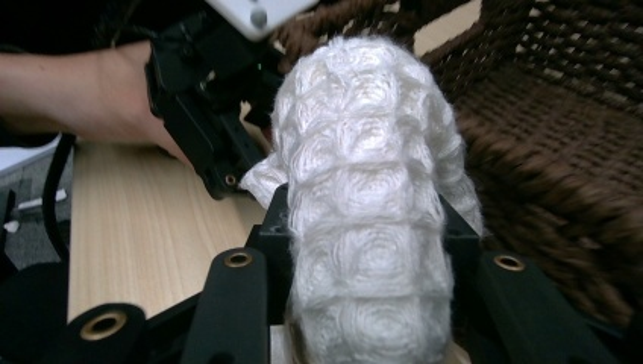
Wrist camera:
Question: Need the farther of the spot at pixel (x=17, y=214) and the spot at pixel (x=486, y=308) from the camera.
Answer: The spot at pixel (x=17, y=214)

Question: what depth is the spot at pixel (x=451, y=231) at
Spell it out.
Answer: Seven centimetres

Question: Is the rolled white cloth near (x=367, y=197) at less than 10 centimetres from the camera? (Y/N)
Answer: Y

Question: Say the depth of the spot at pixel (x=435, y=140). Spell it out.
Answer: Eight centimetres

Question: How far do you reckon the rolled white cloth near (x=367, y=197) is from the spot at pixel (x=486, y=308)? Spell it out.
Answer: Three centimetres

